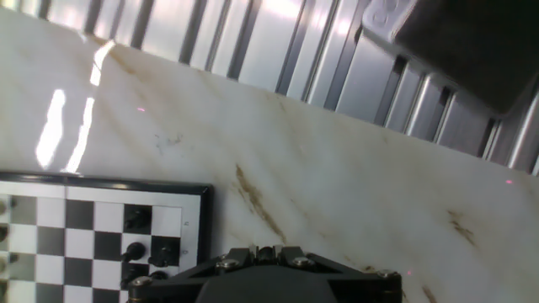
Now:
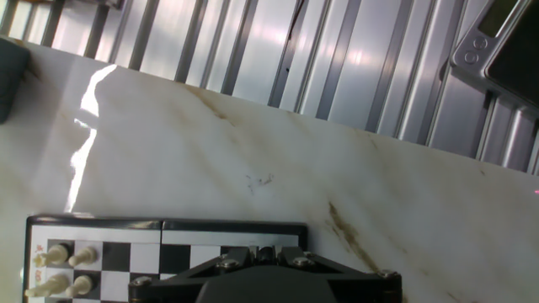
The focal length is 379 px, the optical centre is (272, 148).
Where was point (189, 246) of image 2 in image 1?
[92, 202]
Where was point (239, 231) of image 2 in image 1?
[142, 189]
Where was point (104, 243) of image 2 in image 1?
[11, 196]
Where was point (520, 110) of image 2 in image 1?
[428, 77]
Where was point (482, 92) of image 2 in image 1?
[393, 55]
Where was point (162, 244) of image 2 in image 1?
[67, 199]
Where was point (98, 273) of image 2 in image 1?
[6, 225]
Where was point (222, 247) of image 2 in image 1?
[126, 205]
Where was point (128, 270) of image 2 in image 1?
[35, 224]
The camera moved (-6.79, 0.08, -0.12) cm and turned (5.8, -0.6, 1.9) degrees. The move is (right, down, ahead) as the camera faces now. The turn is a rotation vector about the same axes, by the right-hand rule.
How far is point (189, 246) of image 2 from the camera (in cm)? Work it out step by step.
Match in image 1: (92, 202)
Lens distortion: small
Without the rotation = (92, 202) rotated by (-5.8, 0.6, -1.9) degrees = (96, 248)
Parallax in x = 96 - 189 = -93 px
Pixels from centre = 96 - 272 = -176 px
Depth = (focal length * move right - pixels from centre * move ahead) / parallax = (379 * (-6.79) - (-176) * (-0.12)) / (-93) = (-2573.41 - 21.12) / (-93) = -2594.53 / (-93) = 27.9 cm
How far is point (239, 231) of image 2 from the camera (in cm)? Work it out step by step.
Match in image 1: (142, 189)
Lens distortion: small
Without the rotation = (142, 189) rotated by (-5.8, 0.6, -1.9) degrees = (146, 232)
Parallax in x = 146 - 239 = -93 px
Pixels from centre = 146 - 272 = -126 px
Depth = (focal length * move right - pixels from centre * move ahead) / parallax = (379 * (-6.79) - (-126) * (-0.12)) / (-93) = (-2573.41 - 15.12) / (-93) = -2588.53 / (-93) = 27.8 cm
